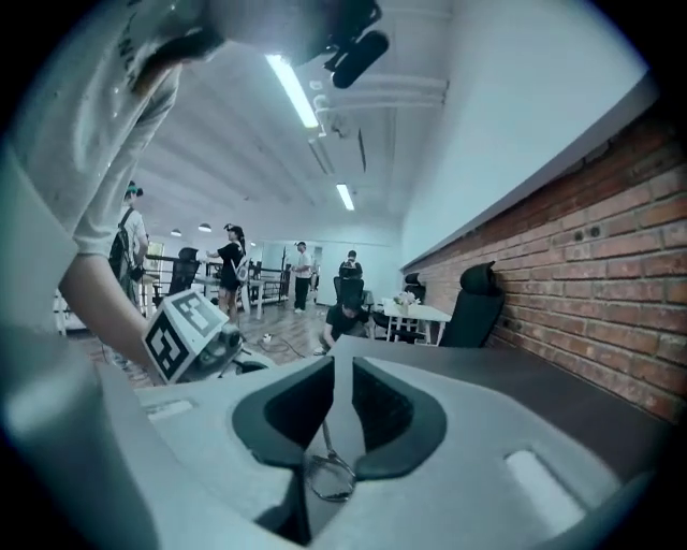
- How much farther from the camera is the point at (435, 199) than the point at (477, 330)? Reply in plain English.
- Just about 0.93 m.
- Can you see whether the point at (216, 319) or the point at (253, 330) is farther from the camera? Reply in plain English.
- The point at (253, 330), it's more distant.
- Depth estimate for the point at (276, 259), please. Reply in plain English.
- Roughly 5.12 m.
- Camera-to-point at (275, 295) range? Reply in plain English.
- It's roughly 4.61 m from the lens.
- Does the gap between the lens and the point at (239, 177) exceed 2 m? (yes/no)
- Yes
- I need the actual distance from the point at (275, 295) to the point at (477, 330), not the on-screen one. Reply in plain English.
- It's about 4.81 m.
